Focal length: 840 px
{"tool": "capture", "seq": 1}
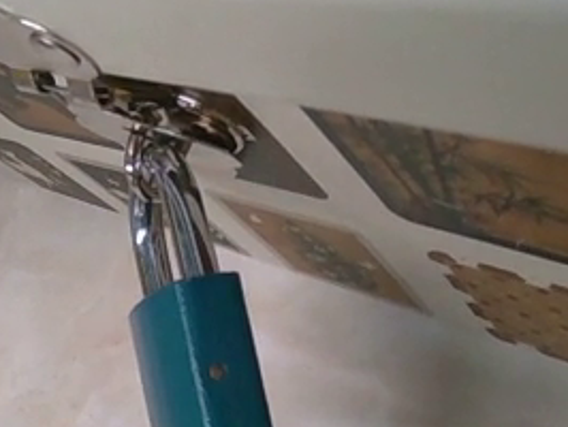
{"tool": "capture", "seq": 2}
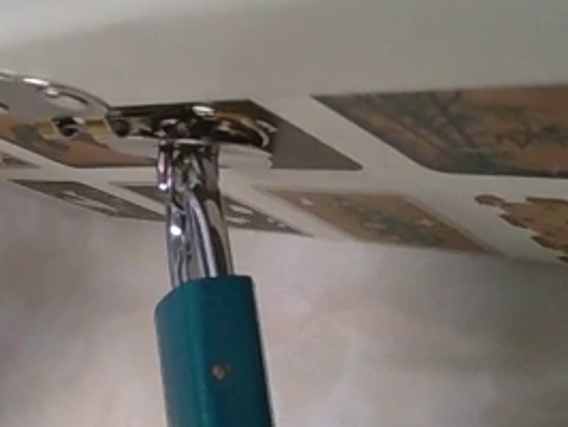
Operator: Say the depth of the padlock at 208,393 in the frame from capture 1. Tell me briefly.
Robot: Approximately 8.1cm.
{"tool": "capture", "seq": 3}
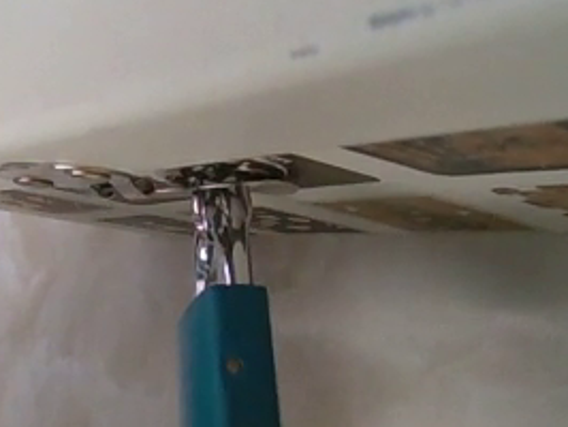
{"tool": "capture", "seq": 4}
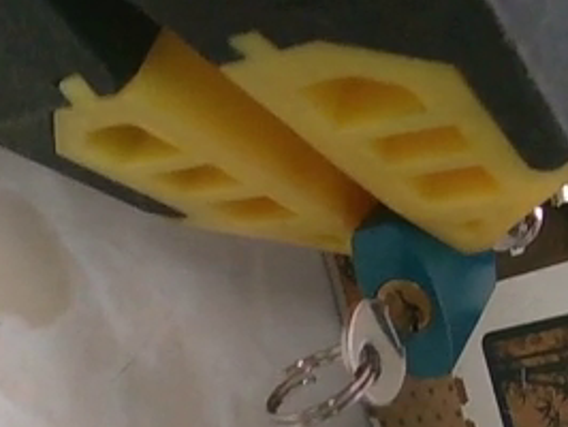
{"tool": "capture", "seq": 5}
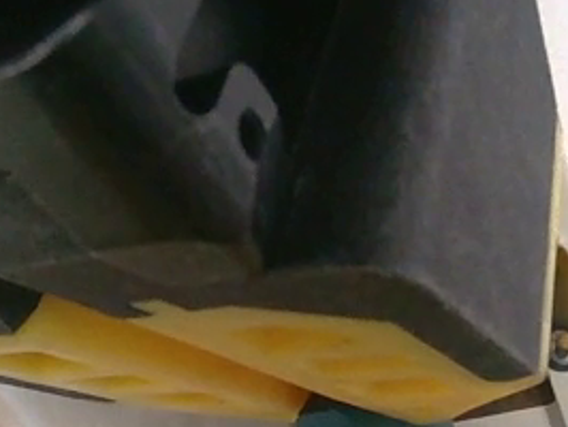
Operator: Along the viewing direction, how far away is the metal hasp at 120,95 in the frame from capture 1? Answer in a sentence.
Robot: Its depth is about 8.7cm.
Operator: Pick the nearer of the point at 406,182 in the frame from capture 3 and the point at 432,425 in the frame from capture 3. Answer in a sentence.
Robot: That's the point at 406,182 in the frame from capture 3.
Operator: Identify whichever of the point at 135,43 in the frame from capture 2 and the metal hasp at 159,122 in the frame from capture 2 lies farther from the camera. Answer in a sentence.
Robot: The metal hasp at 159,122 in the frame from capture 2, it's more distant.
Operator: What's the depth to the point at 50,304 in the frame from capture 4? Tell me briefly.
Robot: 15.2cm or so.
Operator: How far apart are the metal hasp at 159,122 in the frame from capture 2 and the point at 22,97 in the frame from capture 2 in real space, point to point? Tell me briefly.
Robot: Roughly 1.7cm in a straight line.
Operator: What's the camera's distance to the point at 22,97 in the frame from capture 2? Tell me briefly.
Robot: Maybe 9.5cm.
